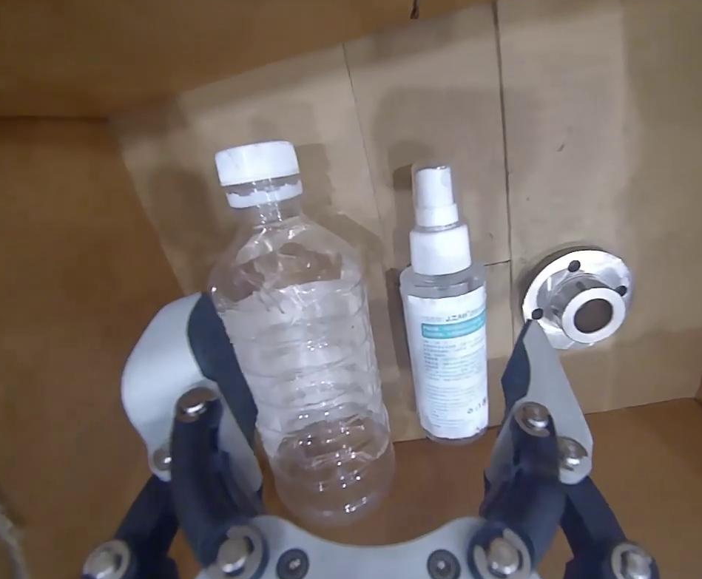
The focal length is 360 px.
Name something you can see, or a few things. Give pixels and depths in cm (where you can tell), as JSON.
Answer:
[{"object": "small spray bottle", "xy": [447, 336], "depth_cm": 15.9}, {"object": "clear plastic water bottle", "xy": [304, 336]}, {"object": "metal flange", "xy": [579, 308], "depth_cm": 16.1}]

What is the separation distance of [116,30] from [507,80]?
0.459 ft

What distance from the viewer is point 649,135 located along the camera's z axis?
0.148m

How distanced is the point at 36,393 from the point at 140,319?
5.6 centimetres

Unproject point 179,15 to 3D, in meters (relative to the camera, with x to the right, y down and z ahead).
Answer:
(-0.045, -0.071, 0.095)

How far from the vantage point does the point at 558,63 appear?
0.144m

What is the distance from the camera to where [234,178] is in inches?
5.23

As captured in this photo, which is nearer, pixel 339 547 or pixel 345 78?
pixel 339 547

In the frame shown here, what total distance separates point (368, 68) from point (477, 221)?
0.273 feet

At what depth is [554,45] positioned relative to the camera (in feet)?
0.466

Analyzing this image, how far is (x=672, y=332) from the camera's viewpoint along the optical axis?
7.11 inches

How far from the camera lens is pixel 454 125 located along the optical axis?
0.520 feet

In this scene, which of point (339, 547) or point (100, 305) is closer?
point (339, 547)

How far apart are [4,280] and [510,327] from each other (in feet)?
0.705

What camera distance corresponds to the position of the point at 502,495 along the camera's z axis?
0.068 metres

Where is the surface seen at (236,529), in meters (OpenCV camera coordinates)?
(-0.021, 0.043, 0.060)

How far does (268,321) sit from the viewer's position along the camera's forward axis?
0.136 meters

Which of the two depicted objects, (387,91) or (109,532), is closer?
(109,532)
